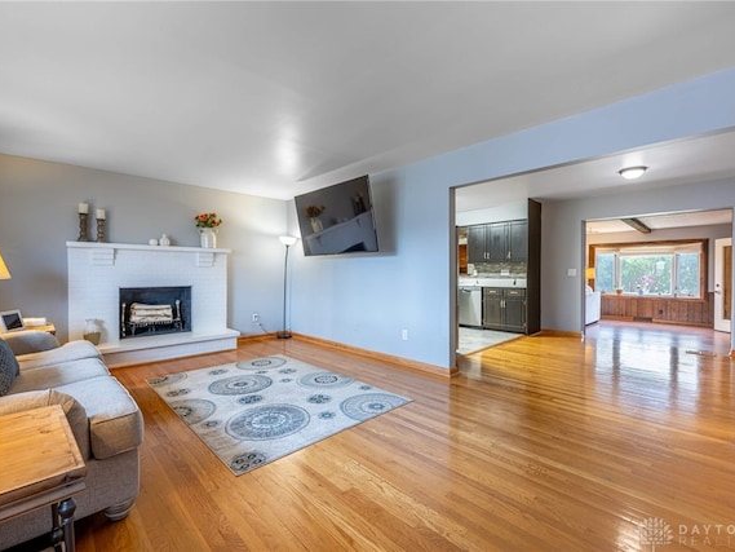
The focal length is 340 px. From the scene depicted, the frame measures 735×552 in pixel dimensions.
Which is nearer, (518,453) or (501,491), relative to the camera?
(501,491)

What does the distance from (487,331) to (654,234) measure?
554 cm

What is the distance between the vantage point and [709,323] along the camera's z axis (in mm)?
7551

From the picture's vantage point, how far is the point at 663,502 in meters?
1.67

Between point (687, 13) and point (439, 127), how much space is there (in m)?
1.57

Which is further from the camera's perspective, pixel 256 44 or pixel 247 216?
pixel 247 216

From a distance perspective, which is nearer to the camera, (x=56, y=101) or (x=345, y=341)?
(x=56, y=101)

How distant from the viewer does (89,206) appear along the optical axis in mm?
4022

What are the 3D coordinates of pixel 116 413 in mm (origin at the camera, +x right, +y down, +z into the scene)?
(-1153, 630, 1555)

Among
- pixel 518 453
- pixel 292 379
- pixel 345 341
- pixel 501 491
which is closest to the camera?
pixel 501 491

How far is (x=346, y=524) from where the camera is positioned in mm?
1535

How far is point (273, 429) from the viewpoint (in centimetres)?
239

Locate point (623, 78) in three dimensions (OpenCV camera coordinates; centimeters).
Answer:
(163, -126, 220)

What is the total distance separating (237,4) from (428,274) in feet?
9.44

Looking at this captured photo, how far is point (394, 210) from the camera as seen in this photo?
417 cm

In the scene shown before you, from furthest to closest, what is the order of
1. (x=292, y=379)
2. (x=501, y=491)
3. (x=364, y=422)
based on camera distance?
(x=292, y=379), (x=364, y=422), (x=501, y=491)

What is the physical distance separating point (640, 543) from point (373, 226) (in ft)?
10.3

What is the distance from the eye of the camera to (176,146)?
3347 mm

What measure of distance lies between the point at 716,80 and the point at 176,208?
5440mm

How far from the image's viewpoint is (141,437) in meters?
1.58

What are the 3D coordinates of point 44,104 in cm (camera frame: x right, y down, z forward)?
(-239, -127, 250)

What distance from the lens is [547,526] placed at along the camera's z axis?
1.52 meters

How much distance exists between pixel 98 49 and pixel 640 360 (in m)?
5.95
